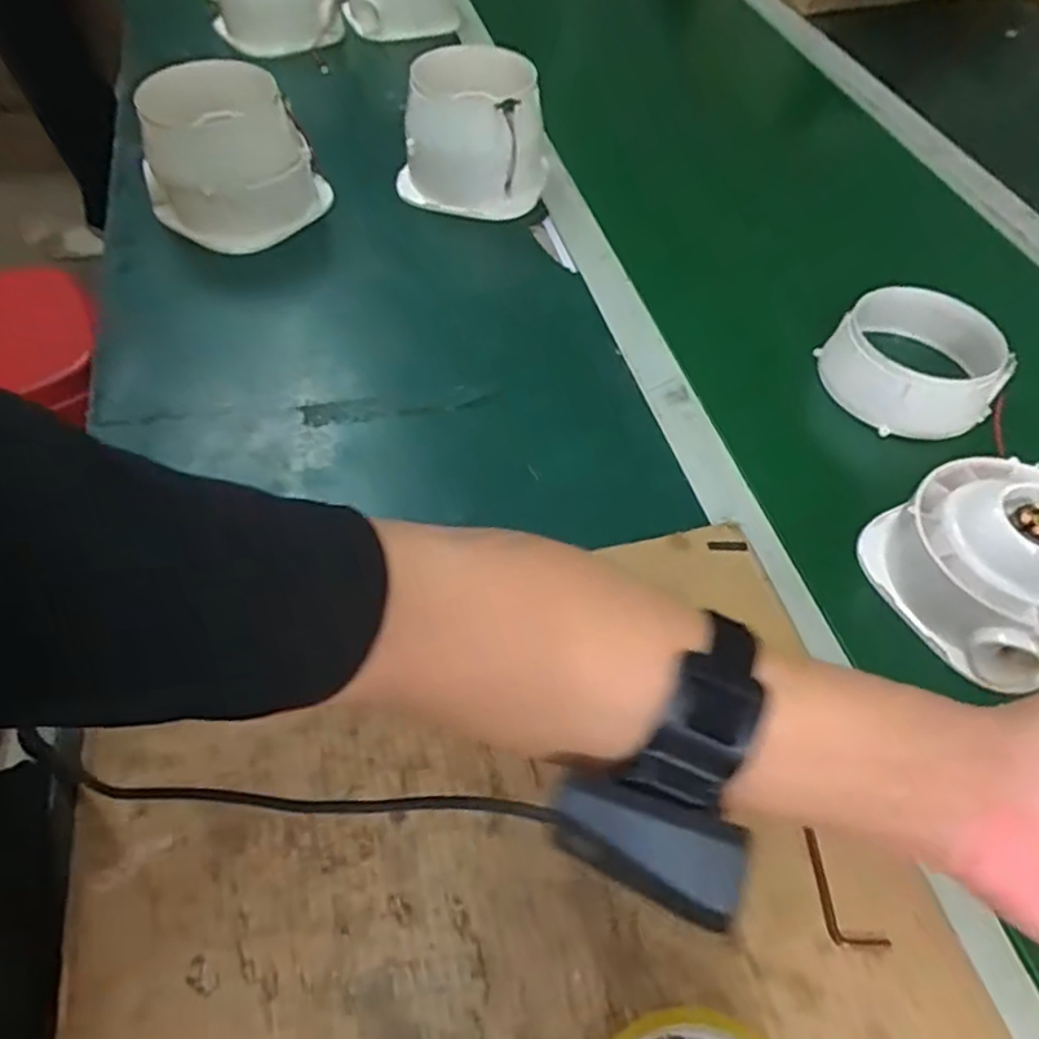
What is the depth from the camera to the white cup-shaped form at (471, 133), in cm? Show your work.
Edges: (473, 44), (473, 219)
Real size across the line of sight ≈ 16.7 cm
Size in pixels = 219 - 44 = 175 px
Focal length ≈ 740 px
Distance from the camera = focal length * real size / size in pixels = 740 * 16.7 / 175 = 70.6 cm
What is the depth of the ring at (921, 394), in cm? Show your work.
Edges: (816, 363), (1017, 363)
Real size across the line of sight ≈ 15.7 cm
Size in pixels = 1017 - 816 = 201 px
Distance from the camera = focal length * real size / size in pixels = 740 * 15.7 / 201 = 57.8 cm
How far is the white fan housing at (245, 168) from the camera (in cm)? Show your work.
Edges: (173, 64), (267, 249)
Real size across the line of sight ≈ 19.5 cm
Size in pixels = sqrt((267 - 173)^2 + (249 - 64)^2) = 208 px
Distance from the camera = focal length * real size / size in pixels = 740 * 19.5 / 208 = 69.4 cm
